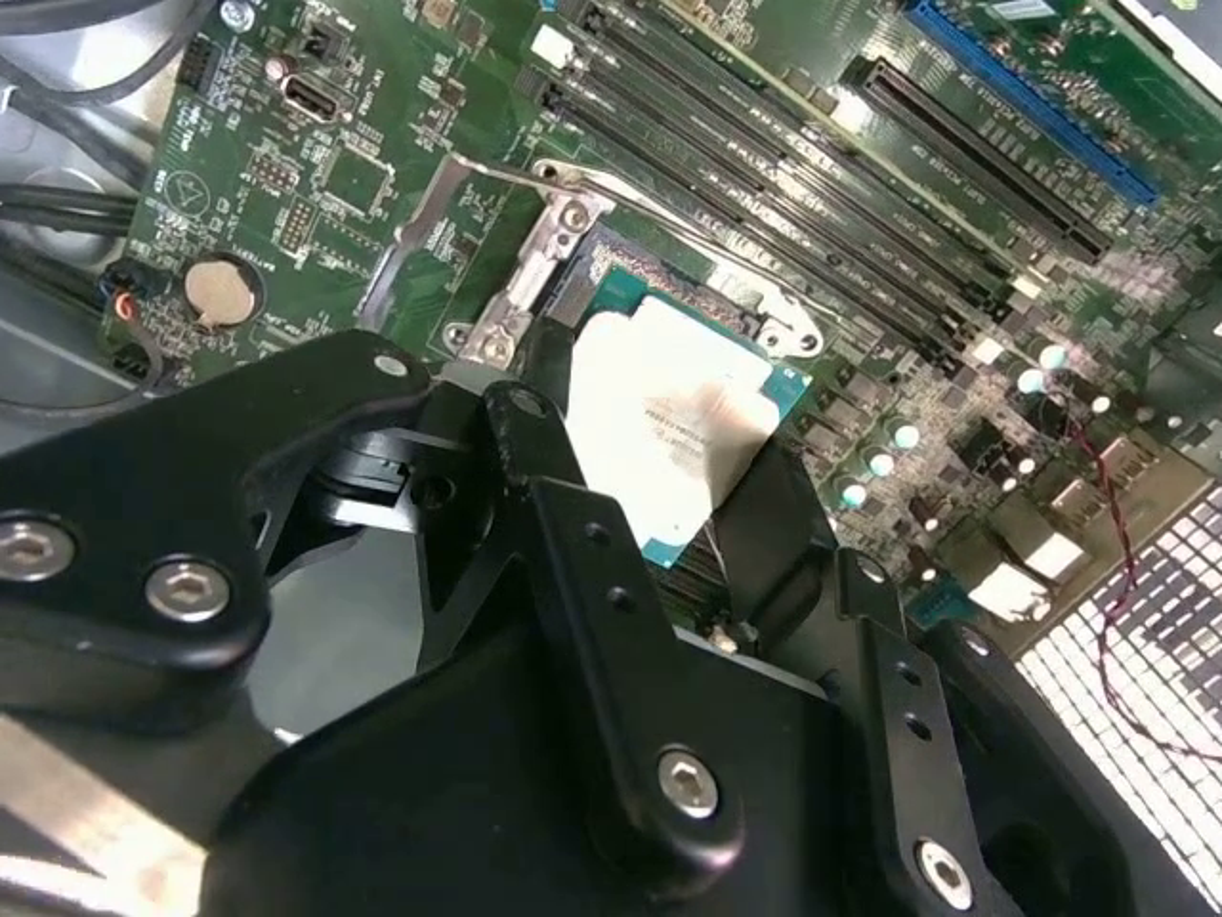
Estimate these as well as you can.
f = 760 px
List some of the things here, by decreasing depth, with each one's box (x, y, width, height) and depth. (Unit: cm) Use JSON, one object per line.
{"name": "black cable", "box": [0, 235, 103, 84], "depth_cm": 24.0}
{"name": "red wire", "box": [1071, 428, 151, 334], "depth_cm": 22.9}
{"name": "black cable", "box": [0, 204, 132, 33], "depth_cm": 22.5}
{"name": "black cable", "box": [10, 92, 137, 97], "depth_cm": 22.3}
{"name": "black cable", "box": [0, 183, 137, 33], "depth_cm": 22.2}
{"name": "black cable", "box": [0, 319, 166, 103], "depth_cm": 22.1}
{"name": "green motherboard", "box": [126, 0, 1096, 577], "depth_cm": 21.9}
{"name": "red wire", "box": [113, 290, 24, 33], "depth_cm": 21.0}

